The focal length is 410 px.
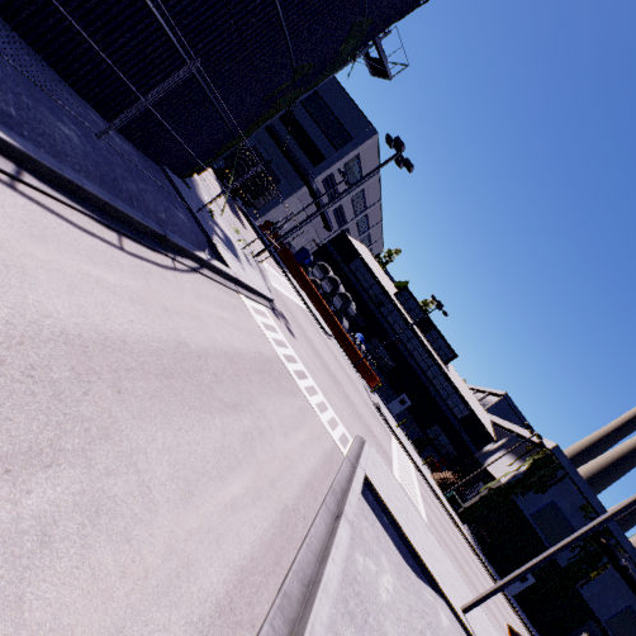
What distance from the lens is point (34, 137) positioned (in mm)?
7550

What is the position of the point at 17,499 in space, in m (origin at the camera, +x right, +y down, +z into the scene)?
(-2.17, 1.32, 2.98)

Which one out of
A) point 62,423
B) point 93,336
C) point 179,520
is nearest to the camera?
point 62,423

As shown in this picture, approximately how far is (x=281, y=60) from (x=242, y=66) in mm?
1589

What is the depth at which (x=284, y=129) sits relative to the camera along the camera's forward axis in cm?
4229

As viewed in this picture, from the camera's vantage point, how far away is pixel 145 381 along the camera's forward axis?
5453mm

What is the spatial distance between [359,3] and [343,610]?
17196 millimetres

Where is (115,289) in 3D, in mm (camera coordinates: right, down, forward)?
(-3101, -425, 6417)

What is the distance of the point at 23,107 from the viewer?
7538 mm

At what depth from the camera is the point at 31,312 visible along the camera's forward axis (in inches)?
174

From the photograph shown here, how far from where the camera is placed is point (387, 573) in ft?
32.2

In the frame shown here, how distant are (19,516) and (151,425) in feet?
6.70

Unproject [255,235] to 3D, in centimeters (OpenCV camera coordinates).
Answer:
(-527, -699, 3505)

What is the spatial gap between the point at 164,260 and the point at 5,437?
6.60m

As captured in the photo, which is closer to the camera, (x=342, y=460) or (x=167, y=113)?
(x=342, y=460)

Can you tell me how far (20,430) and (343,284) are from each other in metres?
46.0

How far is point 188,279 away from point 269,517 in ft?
20.1

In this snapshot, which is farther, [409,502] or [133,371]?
[409,502]

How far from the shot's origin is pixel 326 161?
134 feet

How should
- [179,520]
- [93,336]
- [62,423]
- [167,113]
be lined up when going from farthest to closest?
[167,113]
[93,336]
[179,520]
[62,423]

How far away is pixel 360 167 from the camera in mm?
44860

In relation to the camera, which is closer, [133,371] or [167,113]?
[133,371]

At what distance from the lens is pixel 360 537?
384 inches
